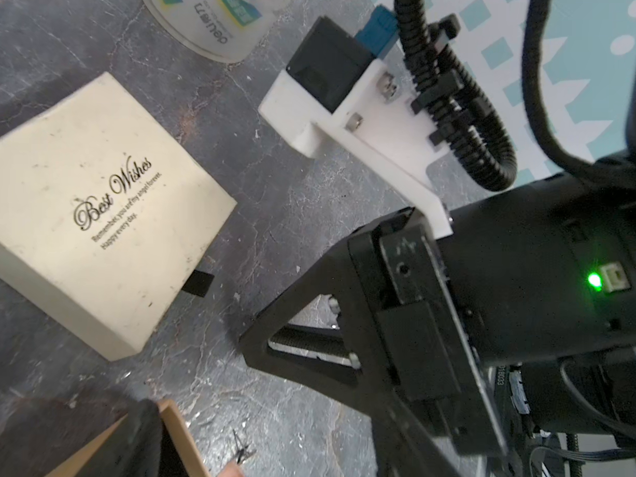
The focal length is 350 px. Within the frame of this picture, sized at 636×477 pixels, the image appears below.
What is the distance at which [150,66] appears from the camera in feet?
0.635

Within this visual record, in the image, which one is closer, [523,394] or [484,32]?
[523,394]

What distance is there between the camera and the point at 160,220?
0.436 feet

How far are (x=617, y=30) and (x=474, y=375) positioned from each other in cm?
54.6

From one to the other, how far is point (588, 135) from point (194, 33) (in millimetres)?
546

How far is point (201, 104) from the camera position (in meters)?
0.215

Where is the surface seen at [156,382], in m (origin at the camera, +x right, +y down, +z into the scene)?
(-0.072, 0.060, 0.147)

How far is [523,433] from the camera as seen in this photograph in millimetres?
360

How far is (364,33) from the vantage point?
0.466 feet

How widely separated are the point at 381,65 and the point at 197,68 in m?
0.144

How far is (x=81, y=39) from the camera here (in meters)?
0.166

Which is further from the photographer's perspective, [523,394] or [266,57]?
[523,394]

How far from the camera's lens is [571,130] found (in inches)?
21.21

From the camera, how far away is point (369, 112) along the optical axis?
0.146m

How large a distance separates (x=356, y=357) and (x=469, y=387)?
0.136 ft

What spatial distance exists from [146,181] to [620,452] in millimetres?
415

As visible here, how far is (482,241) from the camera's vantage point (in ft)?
0.424

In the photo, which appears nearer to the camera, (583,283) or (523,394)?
(583,283)

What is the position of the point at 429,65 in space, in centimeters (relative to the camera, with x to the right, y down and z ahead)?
(4.0, -6.0, 13.3)

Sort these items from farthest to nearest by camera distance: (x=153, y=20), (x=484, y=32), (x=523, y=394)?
1. (x=484, y=32)
2. (x=523, y=394)
3. (x=153, y=20)

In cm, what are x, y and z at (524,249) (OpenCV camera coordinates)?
(6.5, 0.3, 12.4)

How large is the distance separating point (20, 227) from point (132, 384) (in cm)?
7.7

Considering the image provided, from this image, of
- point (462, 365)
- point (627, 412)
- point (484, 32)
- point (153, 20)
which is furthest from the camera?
point (484, 32)
